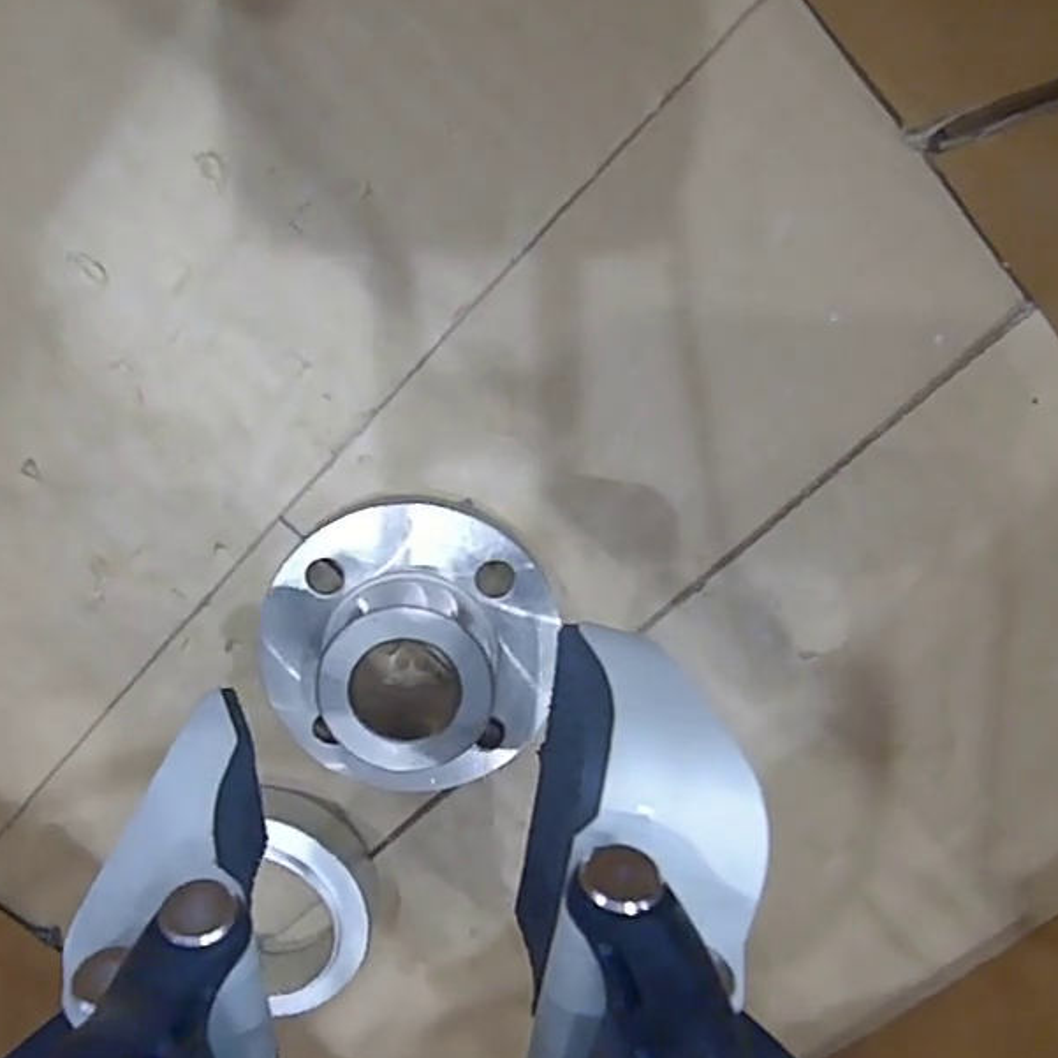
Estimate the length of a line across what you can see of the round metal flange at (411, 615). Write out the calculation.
Real size ~ 5.7 cm
Edge pixels: (385, 788), (429, 501)
Size in pixels = sqrt((429 - 385)**2 + (788 - 501)**2) = 290 px
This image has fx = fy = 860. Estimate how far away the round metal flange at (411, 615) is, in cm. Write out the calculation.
Depth = focal length * real size / size in pixels = 860 * 5.7 / 290 = 16.9 cm
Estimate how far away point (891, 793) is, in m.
0.175
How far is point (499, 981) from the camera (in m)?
0.198
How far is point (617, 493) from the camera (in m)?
0.152
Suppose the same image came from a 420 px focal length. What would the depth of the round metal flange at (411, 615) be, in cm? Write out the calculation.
Depth = focal length * real size / size in pixels = 420 * 5.7 / 290 = 8.3 cm
